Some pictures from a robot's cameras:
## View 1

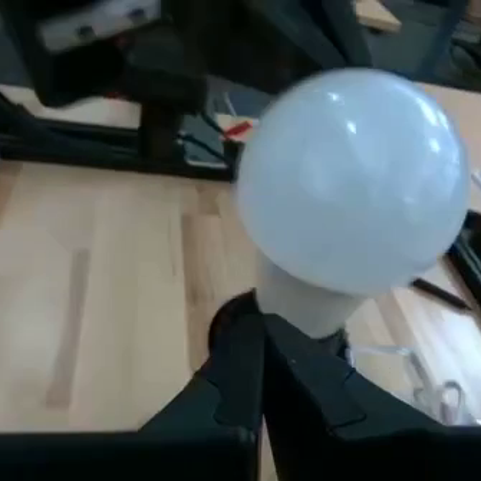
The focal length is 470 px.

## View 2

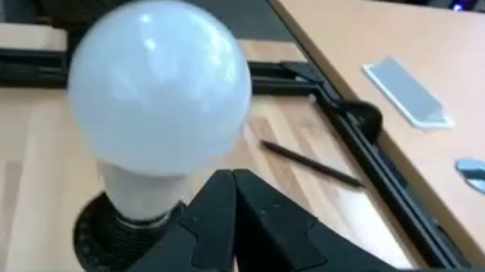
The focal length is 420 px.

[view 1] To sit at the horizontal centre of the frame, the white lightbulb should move left.
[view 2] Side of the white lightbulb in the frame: left.
